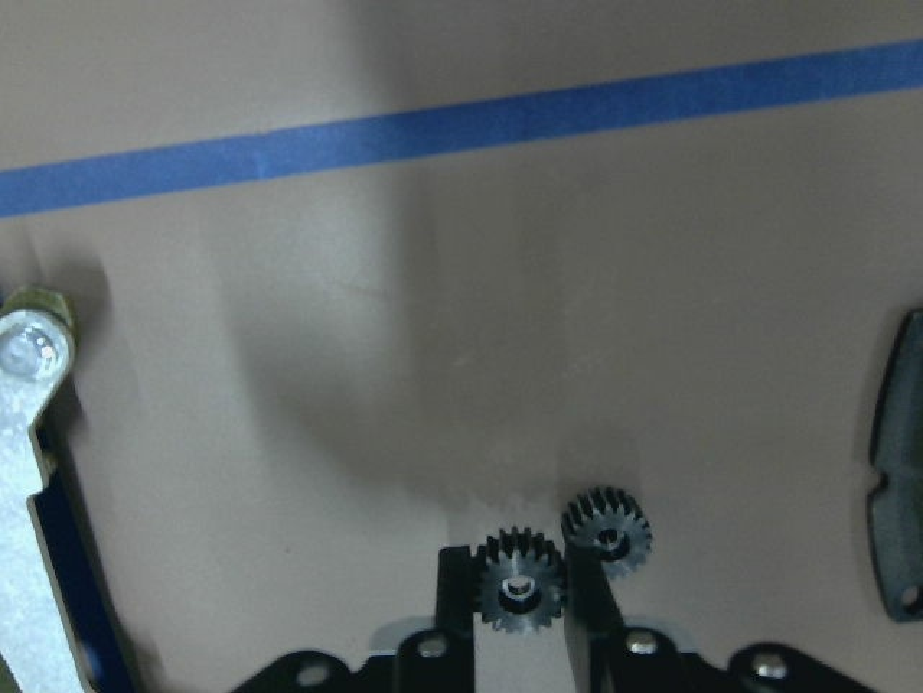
> Tell me the along-axis distance from the gripper's tips to the toothed twin gear at <603, 520>. Report lengths in inches. Leave out the unit.
0.4
> Report the toothed twin gear at <603, 520>'s offset above or below the gripper's aim line in the gripper's own frame. Report lengths in inches. Leave out the unit. Positive means up.
+0.5
> Relative to the gripper, how far over to the left or right is the toothed twin gear at <603, 520>? Report lengths in inches. Leave out the unit. Count right as positive.
+0.9
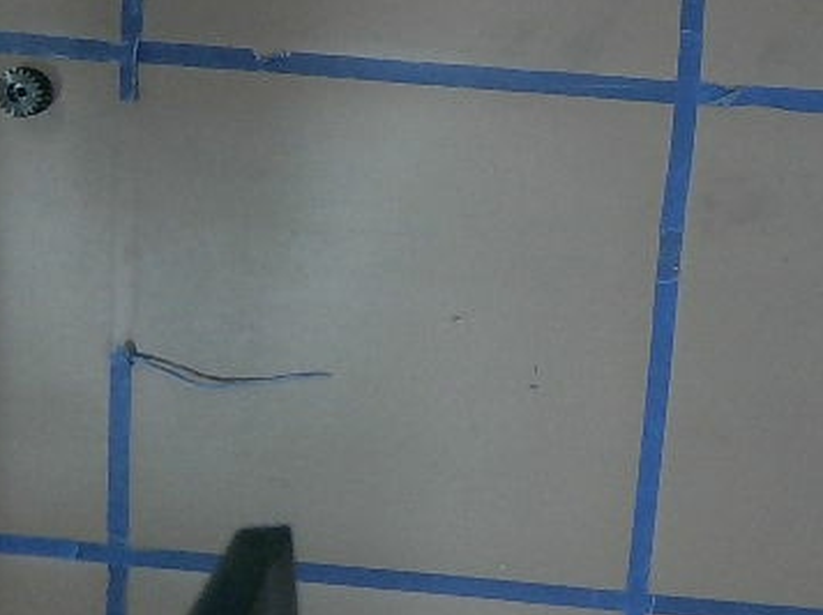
> Tell me the along-axis distance from the gripper's tips to the toothed twin gear. Report lengths in inches. Leave out the unit.
12.7
> Report the toothed twin gear's offset above or below the gripper's aim line in the gripper's own frame. Report lengths in inches. Leave out the unit. Use signs: + is up.
+2.3
> Relative to the gripper, how far over to the left or right is the toothed twin gear? Report lengths in inches. Leave out the unit. Positive means right.
-9.5
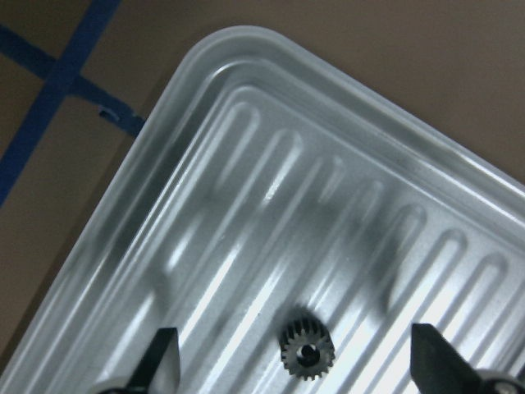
> Relative to the gripper, how far over to the left or right is the toothed twin gear? Report lengths in inches. Leave out the unit. Count right as positive.
+0.2
